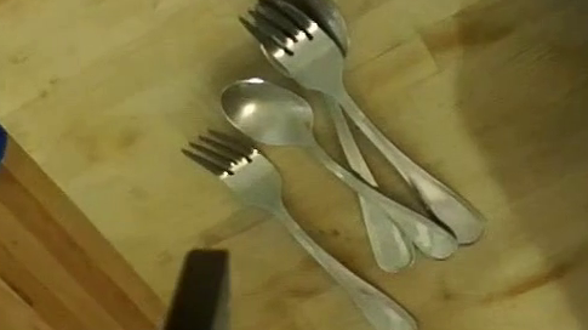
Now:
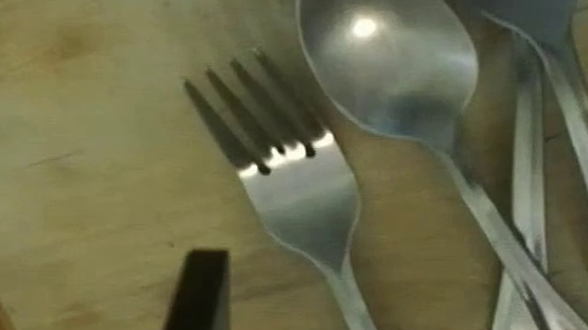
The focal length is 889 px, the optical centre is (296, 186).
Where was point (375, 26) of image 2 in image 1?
[256, 105]
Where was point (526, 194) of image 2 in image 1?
[354, 157]
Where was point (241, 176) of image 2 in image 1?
[221, 178]
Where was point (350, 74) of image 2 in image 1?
[254, 124]
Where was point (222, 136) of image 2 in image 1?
[206, 164]
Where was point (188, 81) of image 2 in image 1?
[183, 146]
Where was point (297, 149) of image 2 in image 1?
[243, 161]
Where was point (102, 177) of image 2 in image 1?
[158, 193]
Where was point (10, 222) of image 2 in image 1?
[121, 223]
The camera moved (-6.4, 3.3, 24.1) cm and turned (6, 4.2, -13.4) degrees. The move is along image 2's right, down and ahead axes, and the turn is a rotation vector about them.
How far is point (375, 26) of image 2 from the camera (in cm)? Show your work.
Match in image 1: (256, 105)
Lens distortion: small
Corrected for the turn = (256, 105) rotated by (-6, -4.2, 13.4) degrees = (200, 183)
Shift in x = 200 − 375 = -175 px
Pixels from centre = 200 − 296 = -96 px
Depth = (focal length × move right − pixels from centre × move ahead) / shift = (889 × (-6.4) − (-96) × 24.1) / (-175) = (-5689.6 − (-2313.6)) / (-175) = -3376 / (-175) = 19.3 cm
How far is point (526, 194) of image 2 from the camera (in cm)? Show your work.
Match in image 1: (354, 157)
Lens distortion: small
Corrected for the turn = (354, 157) rotated by (-6, -4.2, 13.4) degrees = (284, 256)
Shift in x = 284 − 526 = -242 px
Pixels from centre = 284 − 296 = -12 px
Depth = (focal length × move right − pixels from centre × move ahead) / shift = (889 × (-6.4) − (-12) × 24.1) / (-242) = (-5689.6 − (-289.2)) / (-242) = -5400.4 / (-242) = 22.3 cm
